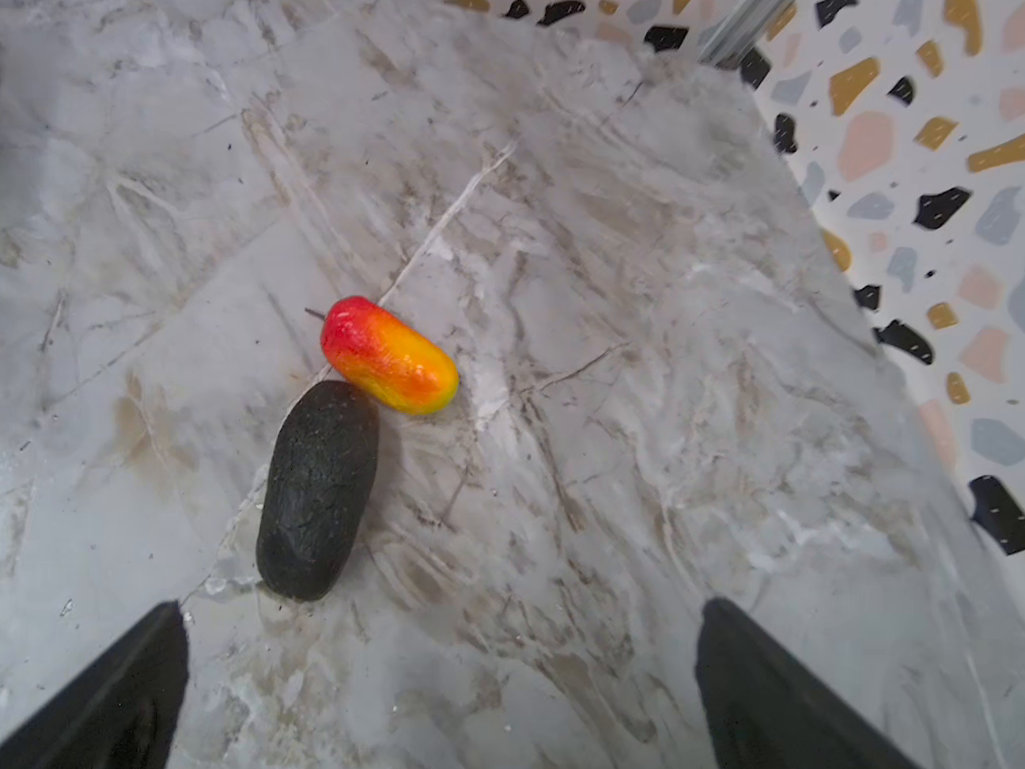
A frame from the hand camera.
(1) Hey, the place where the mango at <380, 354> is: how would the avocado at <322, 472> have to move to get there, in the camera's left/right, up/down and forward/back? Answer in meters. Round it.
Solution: 0.02 m to the right / 0.05 m up / 0.05 m forward
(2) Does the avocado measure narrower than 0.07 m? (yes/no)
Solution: yes
